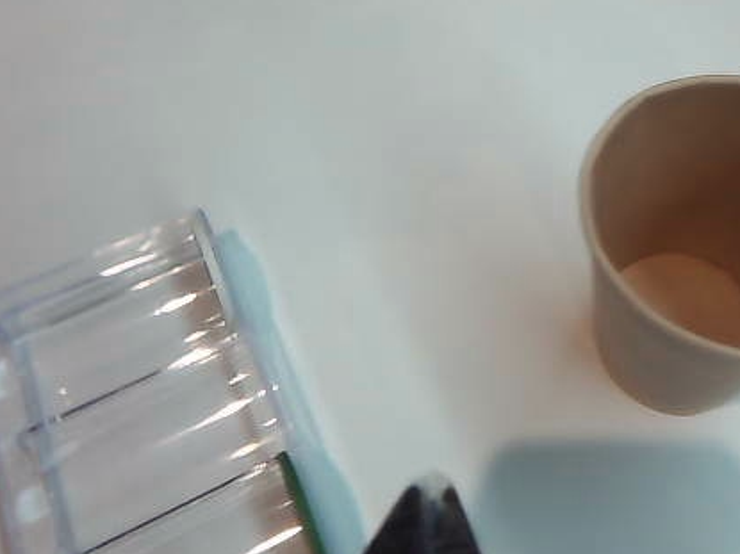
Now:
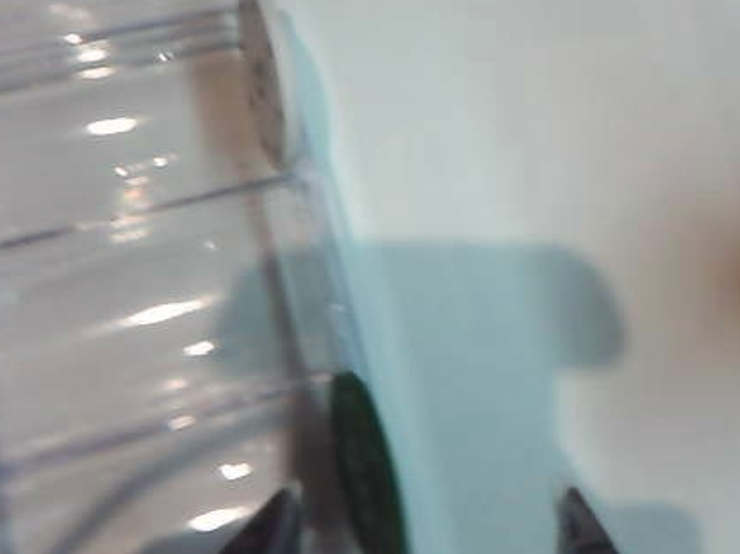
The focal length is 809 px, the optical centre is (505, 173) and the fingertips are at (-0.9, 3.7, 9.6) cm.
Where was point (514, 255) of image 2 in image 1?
[410, 361]
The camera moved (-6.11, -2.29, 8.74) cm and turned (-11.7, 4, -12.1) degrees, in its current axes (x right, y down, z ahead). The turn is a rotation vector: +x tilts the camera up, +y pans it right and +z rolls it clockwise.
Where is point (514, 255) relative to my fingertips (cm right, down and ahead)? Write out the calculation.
Match in image 1: (410, 361)
Lens distortion: small
Without the rotation = (410, 361) rotated by (11.7, -4, 12.1) degrees = (336, 165)
Shift in x = 336 − 514 = -178 px
Pixels from centre = 336 − 505 = -169 px
Depth = (focal length × move right − pixels from centre × move ahead) ÷ shift = (809 × (-6.11) − (-169) × 8.74) ÷ (-178) = (-4942.99 − (-1477.06)) ÷ (-178) = -3465.93 ÷ (-178) = 19.5 cm
Right of the camera = (x − centre x) × depth ÷ focal length = (514 − 505) × 19.5 ÷ 809 = 0.2 cm
Down from the camera = (y − centre y) × depth ÷ focal length = (255 − 173) × 19.5 ÷ 809 = 2.0 cm
From the fingertips = (right, down, depth) − fingertips = (0.2, 2.0, 19.5) − (-0.9, 3.7, 9.6) = (1.1, -1.7, 9.9) cm
Is that point where the fingertips would close? no
